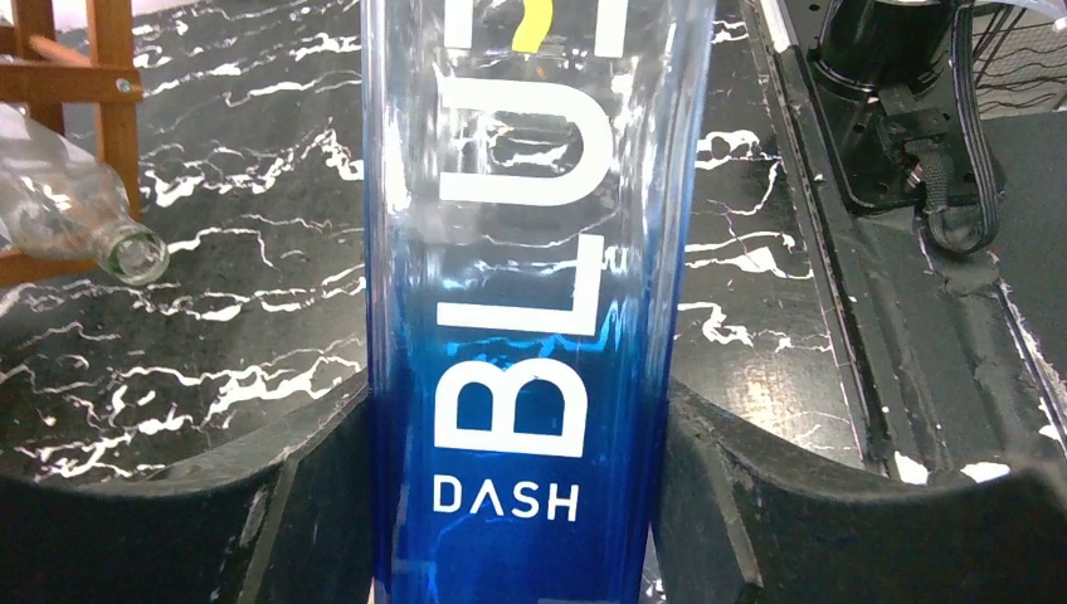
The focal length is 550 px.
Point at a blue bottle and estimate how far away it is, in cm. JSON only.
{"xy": [535, 95], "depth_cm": 9.0}
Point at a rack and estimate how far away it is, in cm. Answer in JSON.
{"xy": [53, 76], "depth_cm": 29.1}
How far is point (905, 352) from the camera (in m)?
0.24
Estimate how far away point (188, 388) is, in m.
0.32
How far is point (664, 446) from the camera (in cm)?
11.4
